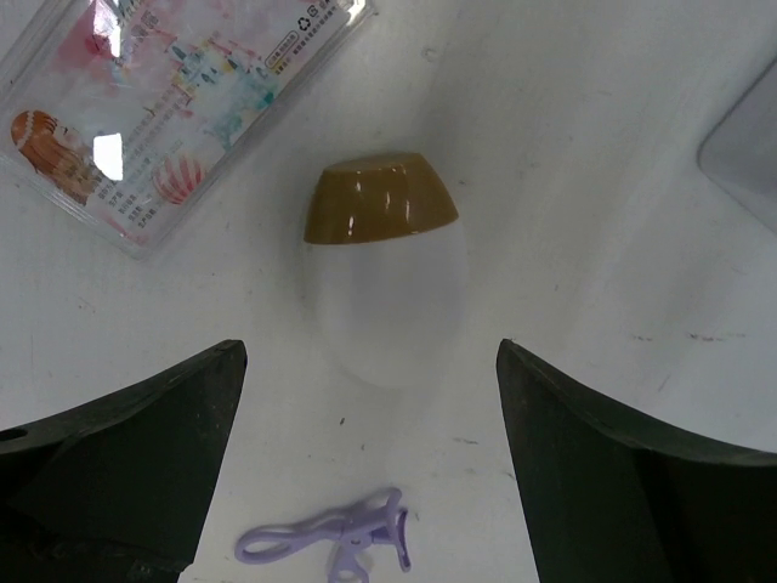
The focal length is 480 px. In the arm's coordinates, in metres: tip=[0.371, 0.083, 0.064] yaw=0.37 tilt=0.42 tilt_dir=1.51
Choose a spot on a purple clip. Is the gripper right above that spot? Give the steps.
Purple clip: at (353, 535)
Spot straight below the gripper: (356, 302)
Offset right in the image ~ -0.005 m
Offset up in the image ~ -0.149 m
Image right, in the arm's axes = (cos(yaw), sin(yaw)) = (cos(0.37), sin(0.37)) = (0.932, 0.362)
Image up, in the arm's axes = (-sin(yaw), cos(yaw)) = (-0.362, 0.932)
Move = offset right * image right + offset up * image up = -0.005 * (0.932, 0.362) + (-0.149) * (-0.362, 0.932) = (0.049, -0.141) m
Target = tip + move = (0.371, 0.083) + (0.049, -0.141) = (0.420, -0.058) m
Distance to move = sqrt(0.049**2 + (-0.141)**2) = 0.149 m
Lined up (within 0.02 m)? 0.149 >= 0.02, so no
